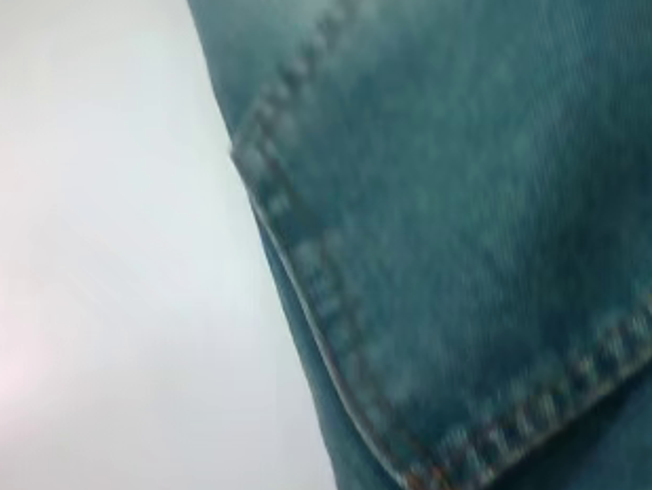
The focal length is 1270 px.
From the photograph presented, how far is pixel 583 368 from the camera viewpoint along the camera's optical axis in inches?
10.30

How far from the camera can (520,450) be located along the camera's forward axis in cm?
26.1

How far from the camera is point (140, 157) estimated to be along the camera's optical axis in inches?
12.87

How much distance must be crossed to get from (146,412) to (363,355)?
53 millimetres

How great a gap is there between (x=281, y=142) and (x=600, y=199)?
0.080 metres

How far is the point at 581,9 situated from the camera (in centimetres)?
28.1

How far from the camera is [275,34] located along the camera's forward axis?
0.322 m

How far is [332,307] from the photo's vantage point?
287mm

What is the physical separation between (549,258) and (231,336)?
0.076m

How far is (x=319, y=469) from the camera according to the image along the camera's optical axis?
27.6 cm

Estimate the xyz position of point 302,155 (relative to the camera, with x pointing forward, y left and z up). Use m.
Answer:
(0.304, 0.006, 0.021)

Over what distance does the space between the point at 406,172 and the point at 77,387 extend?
90 mm

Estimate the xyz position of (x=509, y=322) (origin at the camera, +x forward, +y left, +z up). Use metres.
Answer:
(0.270, -0.039, -0.017)

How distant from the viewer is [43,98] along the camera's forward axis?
347 mm

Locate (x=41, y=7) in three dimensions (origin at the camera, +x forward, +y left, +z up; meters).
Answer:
(0.360, 0.077, 0.065)

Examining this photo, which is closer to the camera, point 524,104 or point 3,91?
point 524,104

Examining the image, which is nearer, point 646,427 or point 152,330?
point 646,427

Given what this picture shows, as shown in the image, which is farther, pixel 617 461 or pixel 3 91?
pixel 3 91

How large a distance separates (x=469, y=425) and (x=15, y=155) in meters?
0.146

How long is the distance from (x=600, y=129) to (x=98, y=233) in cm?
12.6

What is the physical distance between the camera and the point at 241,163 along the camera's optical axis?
311 millimetres
